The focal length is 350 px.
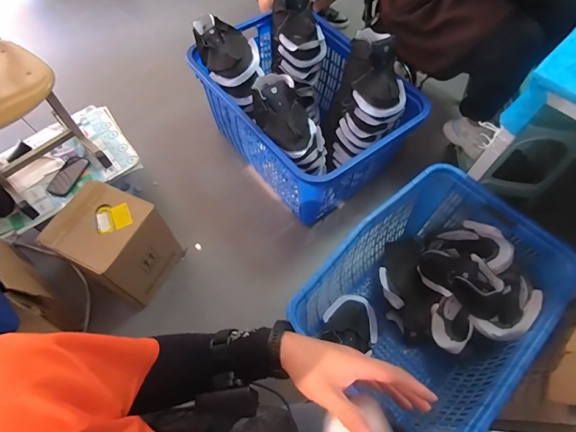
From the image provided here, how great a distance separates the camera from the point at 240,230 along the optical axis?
1.435 m

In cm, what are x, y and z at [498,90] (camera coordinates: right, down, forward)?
(77.7, -46.2, 127.8)

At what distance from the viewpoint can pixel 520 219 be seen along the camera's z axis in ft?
3.438

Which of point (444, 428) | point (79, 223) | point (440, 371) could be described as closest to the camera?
point (444, 428)

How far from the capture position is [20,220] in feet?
3.855

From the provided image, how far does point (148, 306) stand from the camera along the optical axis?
4.242ft

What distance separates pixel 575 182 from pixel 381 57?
1506mm

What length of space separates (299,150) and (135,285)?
2.318 ft

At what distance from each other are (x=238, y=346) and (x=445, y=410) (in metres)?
0.832

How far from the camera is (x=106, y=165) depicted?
126.8cm

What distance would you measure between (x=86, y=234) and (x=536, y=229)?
132.7 centimetres

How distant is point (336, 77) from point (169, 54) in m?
1.124

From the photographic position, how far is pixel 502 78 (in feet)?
4.124

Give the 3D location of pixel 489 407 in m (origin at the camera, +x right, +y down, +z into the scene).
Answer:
(0.469, 0.448, 0.809)

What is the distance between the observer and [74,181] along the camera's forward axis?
4.169 feet

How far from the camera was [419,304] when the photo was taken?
1.217m

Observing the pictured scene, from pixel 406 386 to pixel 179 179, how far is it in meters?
1.322

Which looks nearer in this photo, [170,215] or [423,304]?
[423,304]

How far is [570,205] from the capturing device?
6.245ft

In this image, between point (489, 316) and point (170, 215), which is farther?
point (170, 215)

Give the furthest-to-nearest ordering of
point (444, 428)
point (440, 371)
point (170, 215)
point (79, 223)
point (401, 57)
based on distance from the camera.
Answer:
point (170, 215) → point (401, 57) → point (440, 371) → point (79, 223) → point (444, 428)

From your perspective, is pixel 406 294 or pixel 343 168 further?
pixel 406 294

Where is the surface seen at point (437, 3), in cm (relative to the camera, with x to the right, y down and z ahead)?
(49.7, -70.9, 115.6)
